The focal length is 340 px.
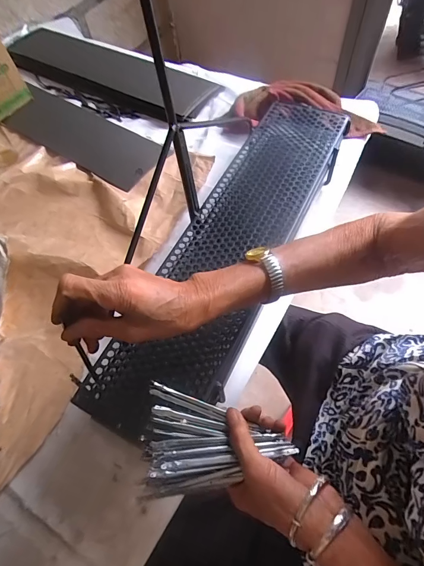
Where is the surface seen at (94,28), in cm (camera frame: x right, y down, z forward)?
(-46.9, -101.2, 135.3)

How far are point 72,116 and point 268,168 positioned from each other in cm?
55.7

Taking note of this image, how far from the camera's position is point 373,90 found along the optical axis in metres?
1.58

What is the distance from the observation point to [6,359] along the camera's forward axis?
0.52 meters

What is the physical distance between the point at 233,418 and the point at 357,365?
0.834 ft

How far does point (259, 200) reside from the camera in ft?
1.74

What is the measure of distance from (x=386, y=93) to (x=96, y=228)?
1550 mm

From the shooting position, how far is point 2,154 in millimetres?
766

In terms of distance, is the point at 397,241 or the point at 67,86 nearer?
the point at 397,241

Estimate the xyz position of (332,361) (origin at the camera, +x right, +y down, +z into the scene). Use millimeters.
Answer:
(186, 122, 526)

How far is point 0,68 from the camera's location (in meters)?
0.76

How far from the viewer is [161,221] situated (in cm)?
62.4

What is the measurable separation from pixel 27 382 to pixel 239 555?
0.37 metres

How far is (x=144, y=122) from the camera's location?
0.80 meters

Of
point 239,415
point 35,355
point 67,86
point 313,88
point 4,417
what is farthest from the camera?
point 67,86

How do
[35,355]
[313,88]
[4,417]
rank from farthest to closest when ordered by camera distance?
1. [313,88]
2. [35,355]
3. [4,417]

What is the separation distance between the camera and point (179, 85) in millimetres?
882

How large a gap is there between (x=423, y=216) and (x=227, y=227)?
26.2 cm

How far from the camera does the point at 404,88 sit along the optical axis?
4.895ft

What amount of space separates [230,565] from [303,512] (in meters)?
0.25

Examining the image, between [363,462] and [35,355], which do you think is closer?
[363,462]

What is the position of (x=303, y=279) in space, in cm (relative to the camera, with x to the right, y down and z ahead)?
(10.0, -0.4, 37.1)
